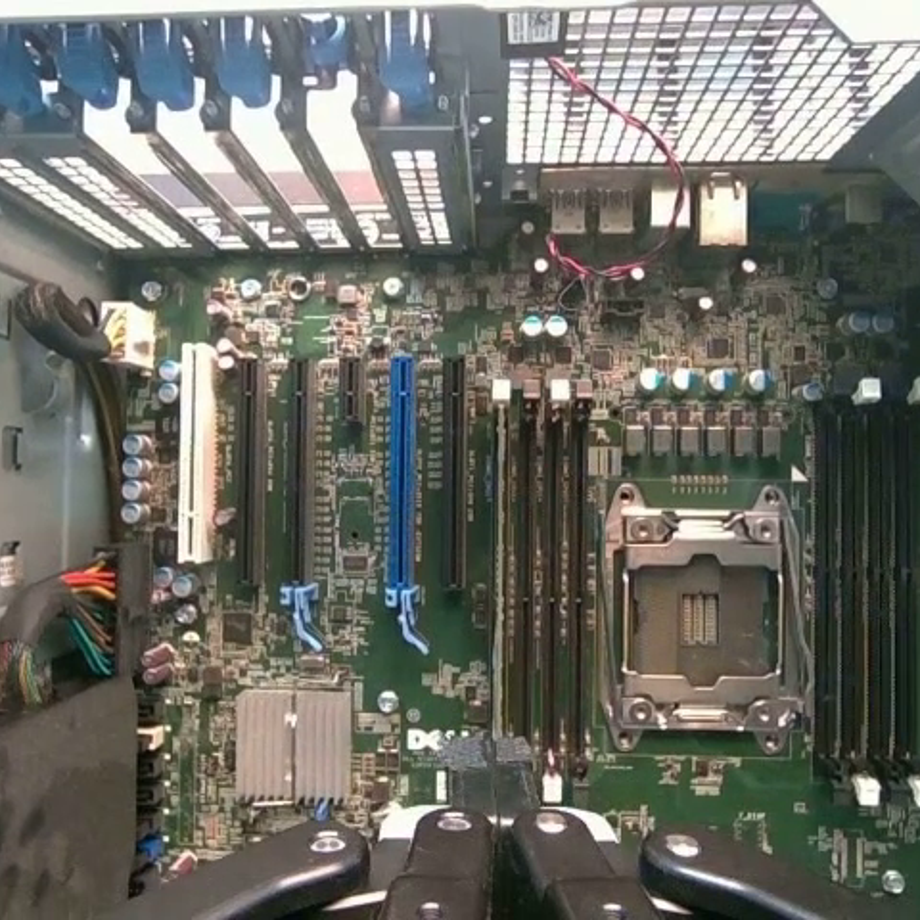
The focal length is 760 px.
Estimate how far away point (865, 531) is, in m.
0.291
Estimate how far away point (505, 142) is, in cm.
25.0
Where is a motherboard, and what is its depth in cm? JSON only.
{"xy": [608, 526], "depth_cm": 29.6}
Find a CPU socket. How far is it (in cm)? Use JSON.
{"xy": [706, 652], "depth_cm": 29.0}
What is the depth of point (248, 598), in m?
0.305
